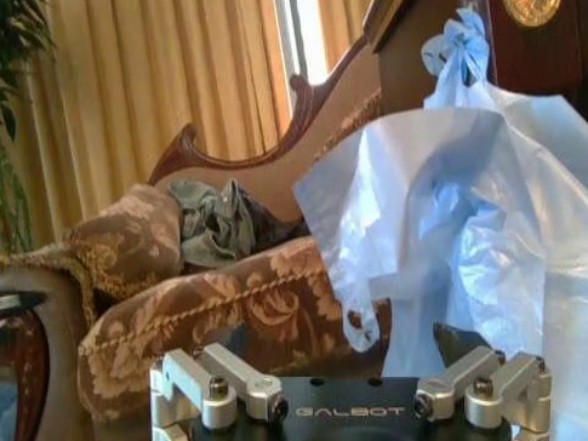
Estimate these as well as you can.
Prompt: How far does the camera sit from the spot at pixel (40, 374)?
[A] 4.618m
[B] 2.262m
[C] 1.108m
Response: [C] 1.108m

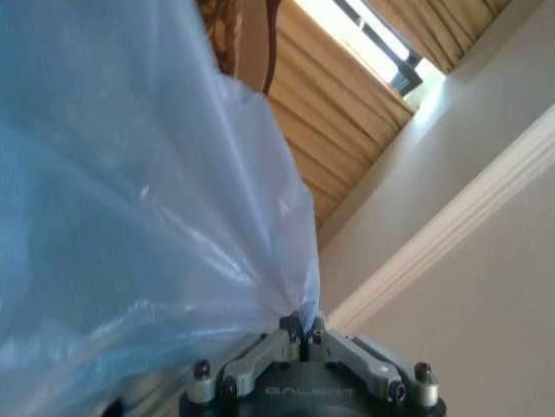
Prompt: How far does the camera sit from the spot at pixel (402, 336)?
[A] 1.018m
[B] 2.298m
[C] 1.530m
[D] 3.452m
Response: [B] 2.298m

